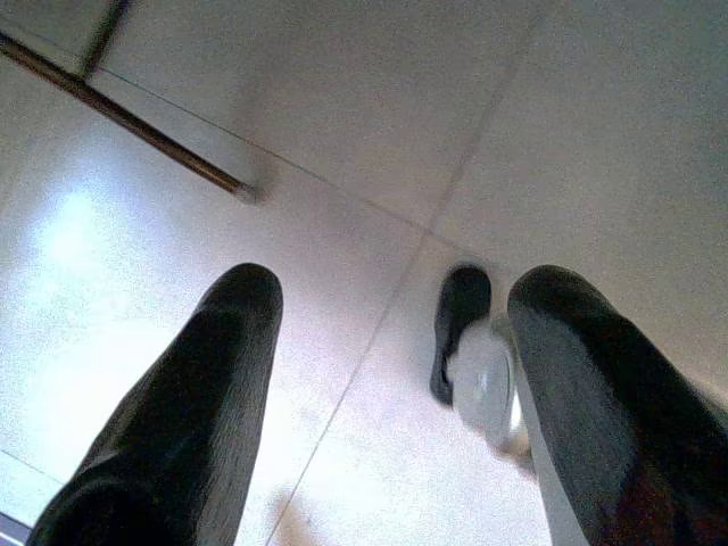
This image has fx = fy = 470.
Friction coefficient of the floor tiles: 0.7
How far away does pixel x=29, y=221 sit from the point where this was shot? In camera coordinates, pixel x=29, y=221 has a depth of 647 millimetres.
At what distance from the camera does pixel x=105, y=280 appear? The depth of pixel x=105, y=280 is 646 millimetres.
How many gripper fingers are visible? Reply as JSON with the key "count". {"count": 2}
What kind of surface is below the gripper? A pale tiled floor
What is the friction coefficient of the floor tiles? 0.7
Need depth of the pale tiled floor at x=342, y=138 from the camera. The depth of the pale tiled floor at x=342, y=138 is 623 millimetres.
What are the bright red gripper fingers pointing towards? The gripper fingers are black, not red; they point towards the floor.
